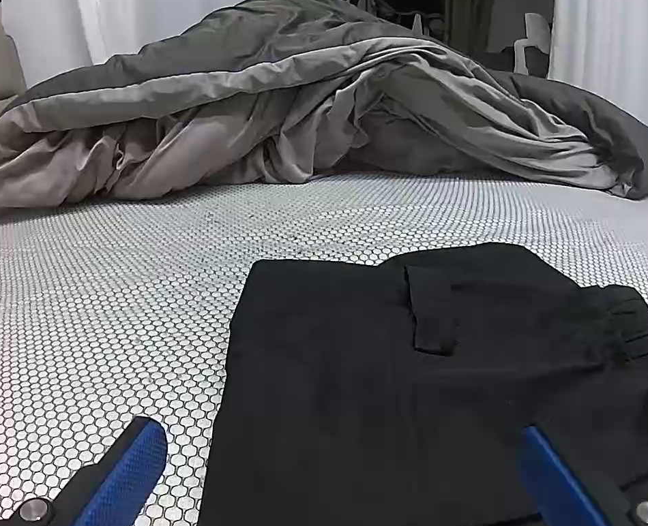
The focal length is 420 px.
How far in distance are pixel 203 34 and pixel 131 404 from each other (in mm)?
646

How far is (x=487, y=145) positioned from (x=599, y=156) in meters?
0.34

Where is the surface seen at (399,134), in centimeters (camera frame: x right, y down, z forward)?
(13.8, -24.2, 75.4)

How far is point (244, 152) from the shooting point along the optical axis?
71.0cm

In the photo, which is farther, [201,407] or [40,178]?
[40,178]

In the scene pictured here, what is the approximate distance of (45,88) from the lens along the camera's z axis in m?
0.59

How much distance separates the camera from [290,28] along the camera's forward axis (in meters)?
0.71

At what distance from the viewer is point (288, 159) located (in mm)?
732

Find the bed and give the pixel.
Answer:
(45, 349)

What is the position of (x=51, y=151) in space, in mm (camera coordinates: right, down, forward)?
(-484, -210, 620)

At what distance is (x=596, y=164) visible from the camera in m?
0.80

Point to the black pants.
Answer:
[420, 403]

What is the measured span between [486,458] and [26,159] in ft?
2.64

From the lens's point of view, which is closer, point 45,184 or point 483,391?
point 483,391

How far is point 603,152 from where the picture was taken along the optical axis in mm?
797

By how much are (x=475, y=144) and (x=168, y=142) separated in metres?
0.54

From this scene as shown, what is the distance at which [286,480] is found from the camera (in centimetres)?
20.3

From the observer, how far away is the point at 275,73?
0.64m
